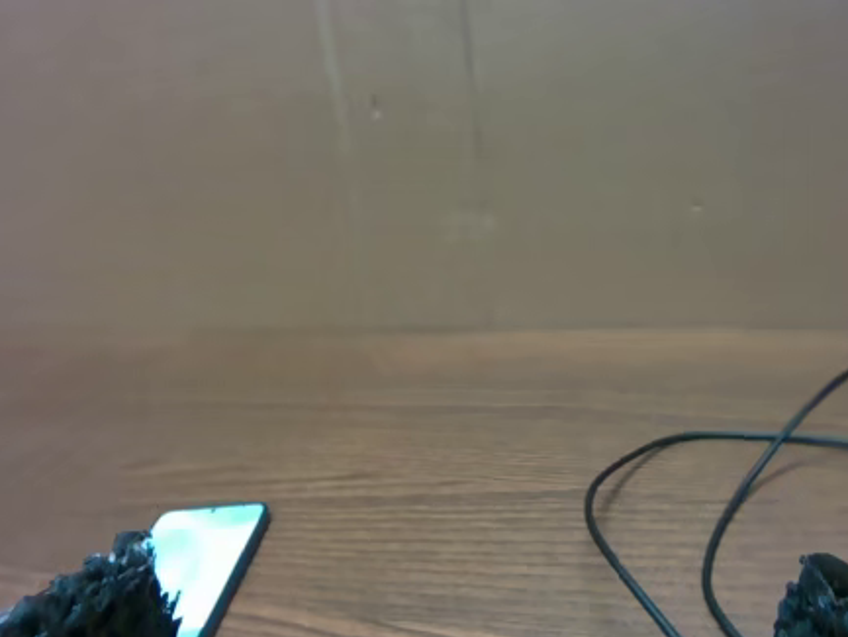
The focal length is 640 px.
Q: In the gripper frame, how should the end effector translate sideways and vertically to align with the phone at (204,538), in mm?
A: left 178 millimeters and down 198 millimeters
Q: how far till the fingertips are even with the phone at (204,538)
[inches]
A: around 9.3 inches
